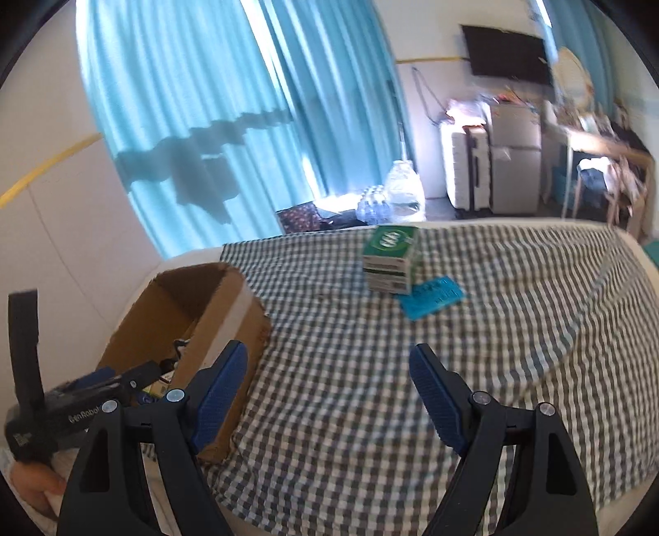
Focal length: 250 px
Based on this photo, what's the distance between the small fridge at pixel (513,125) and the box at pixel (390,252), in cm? 158.6cm.
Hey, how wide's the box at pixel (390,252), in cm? 8.1cm.
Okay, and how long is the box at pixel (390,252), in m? 0.114m.
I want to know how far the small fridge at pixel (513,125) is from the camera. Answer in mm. 1082mm.
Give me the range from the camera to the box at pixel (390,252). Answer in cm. 38.1cm.
